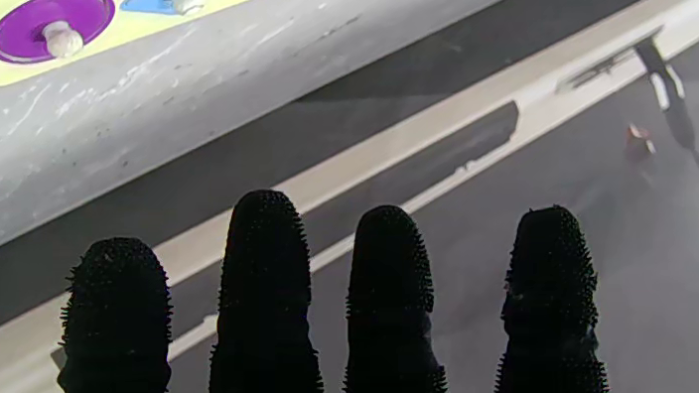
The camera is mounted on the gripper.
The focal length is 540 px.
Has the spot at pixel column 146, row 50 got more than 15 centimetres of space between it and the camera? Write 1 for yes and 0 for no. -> 1
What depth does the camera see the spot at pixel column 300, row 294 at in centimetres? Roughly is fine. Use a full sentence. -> From the viewpoint of this photo, the spot at pixel column 300, row 294 is 11 centimetres away.
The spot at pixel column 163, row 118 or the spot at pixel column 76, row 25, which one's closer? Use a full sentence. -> Comparing how far the spot at pixel column 76, row 25 and the spot at pixel column 163, row 118 are from the camera, the nearer is the spot at pixel column 76, row 25.
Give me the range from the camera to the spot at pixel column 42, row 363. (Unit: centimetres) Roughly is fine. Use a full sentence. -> From where the picture was taken, the spot at pixel column 42, row 363 is about 48 centimetres away.
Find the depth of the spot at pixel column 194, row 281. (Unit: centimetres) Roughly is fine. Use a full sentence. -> Looking through the camera, the spot at pixel column 194, row 281 is about 54 centimetres away.
